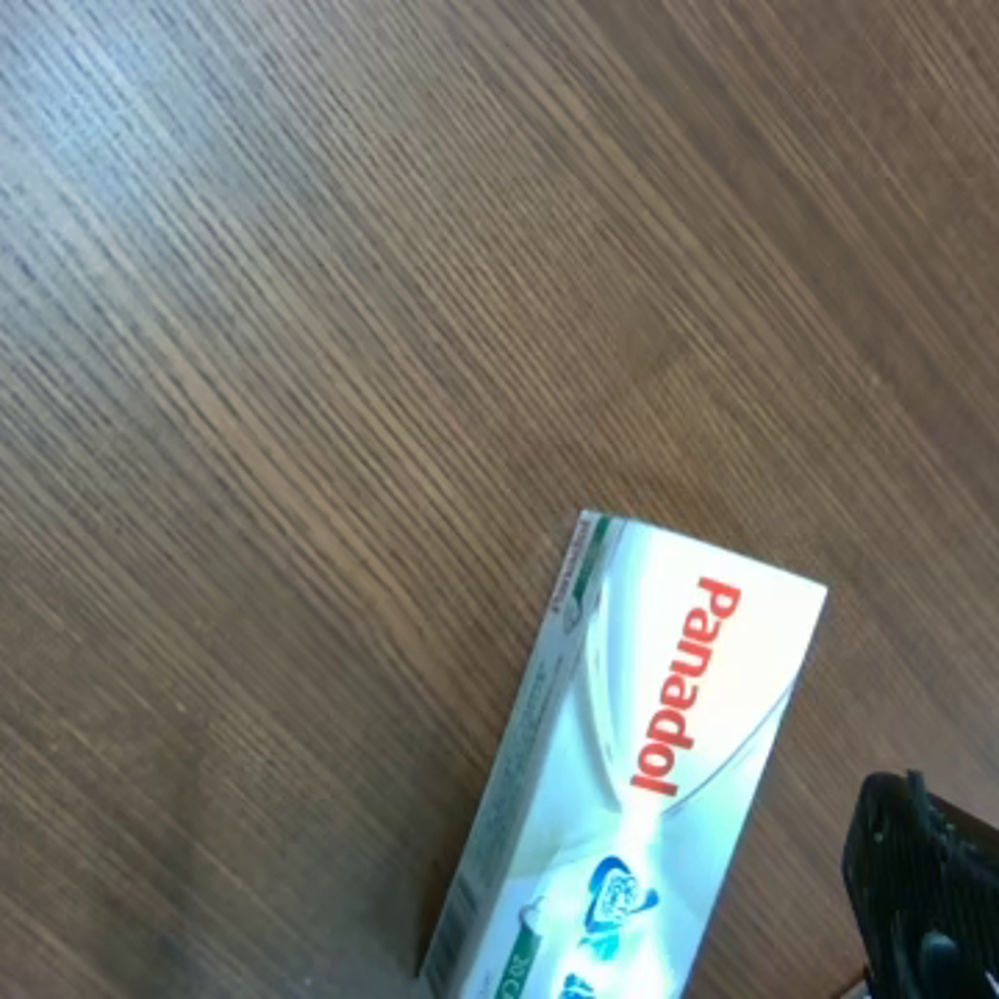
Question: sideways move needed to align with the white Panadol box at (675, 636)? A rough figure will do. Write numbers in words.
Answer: two inches to the right

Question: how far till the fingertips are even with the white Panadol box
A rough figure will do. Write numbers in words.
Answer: three inches

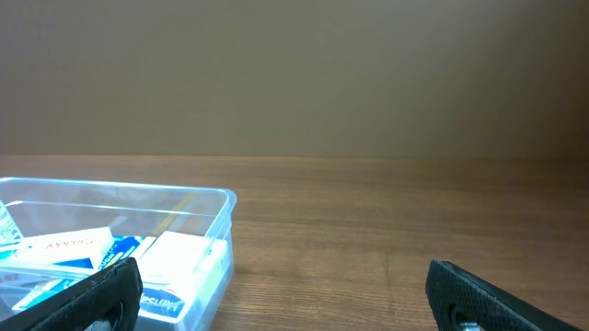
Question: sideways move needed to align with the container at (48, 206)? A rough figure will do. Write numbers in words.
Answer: twelve inches to the left

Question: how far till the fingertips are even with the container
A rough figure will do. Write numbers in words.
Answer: ten inches

